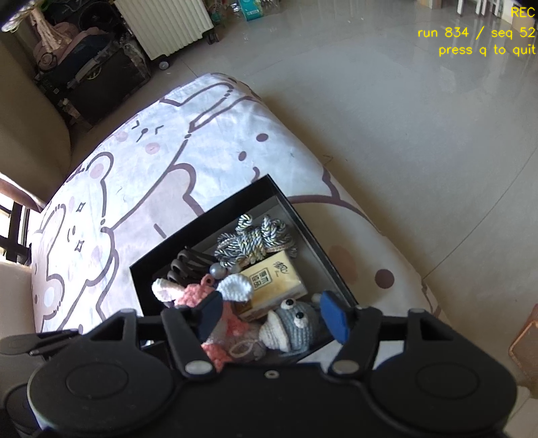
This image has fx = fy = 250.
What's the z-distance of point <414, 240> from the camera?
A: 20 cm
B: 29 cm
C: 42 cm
C: 42 cm

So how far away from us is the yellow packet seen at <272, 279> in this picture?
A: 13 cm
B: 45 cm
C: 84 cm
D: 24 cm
D: 24 cm

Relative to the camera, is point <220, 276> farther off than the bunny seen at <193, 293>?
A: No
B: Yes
B: Yes

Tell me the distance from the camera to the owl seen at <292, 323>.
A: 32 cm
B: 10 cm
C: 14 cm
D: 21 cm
D: 21 cm

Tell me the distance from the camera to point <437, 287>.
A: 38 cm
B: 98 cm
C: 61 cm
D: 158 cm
A: 38 cm

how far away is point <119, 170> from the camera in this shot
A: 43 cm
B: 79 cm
A: 43 cm

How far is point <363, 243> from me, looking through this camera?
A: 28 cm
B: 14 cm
A: 28 cm

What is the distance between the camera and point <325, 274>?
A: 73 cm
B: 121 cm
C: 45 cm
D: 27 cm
D: 27 cm

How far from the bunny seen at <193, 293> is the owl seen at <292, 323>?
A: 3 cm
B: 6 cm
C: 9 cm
C: 9 cm

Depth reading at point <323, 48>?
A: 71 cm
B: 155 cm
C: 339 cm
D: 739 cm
A: 71 cm

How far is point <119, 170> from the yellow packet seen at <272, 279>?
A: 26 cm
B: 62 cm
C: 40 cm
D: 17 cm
C: 40 cm

